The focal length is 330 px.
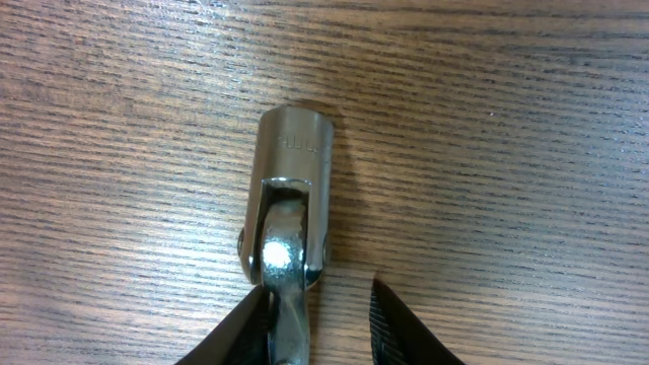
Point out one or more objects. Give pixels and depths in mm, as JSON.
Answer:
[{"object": "chrome socket wrench", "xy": [289, 213], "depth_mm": 63}]

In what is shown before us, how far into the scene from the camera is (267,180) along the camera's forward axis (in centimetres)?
6.3

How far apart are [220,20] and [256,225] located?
0.046 metres

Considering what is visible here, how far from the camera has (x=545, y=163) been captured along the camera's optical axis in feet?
0.270

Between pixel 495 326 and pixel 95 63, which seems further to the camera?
pixel 495 326

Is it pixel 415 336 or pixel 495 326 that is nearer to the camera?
pixel 415 336

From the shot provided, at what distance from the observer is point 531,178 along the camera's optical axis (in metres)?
0.084

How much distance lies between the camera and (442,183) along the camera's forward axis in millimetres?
85

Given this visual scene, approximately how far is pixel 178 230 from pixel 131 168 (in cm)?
2.0

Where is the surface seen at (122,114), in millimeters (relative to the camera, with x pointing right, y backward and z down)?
(-49, -79, -17)

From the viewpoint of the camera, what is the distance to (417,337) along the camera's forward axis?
6.3 cm

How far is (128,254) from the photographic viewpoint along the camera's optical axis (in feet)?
0.309

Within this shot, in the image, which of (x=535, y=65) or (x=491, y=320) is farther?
(x=491, y=320)

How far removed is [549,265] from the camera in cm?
9.3

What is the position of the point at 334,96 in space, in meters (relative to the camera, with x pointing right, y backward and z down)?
(0.002, -0.077, -0.020)

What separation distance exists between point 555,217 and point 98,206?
0.123m

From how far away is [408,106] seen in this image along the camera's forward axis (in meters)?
0.078

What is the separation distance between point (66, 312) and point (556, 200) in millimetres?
148
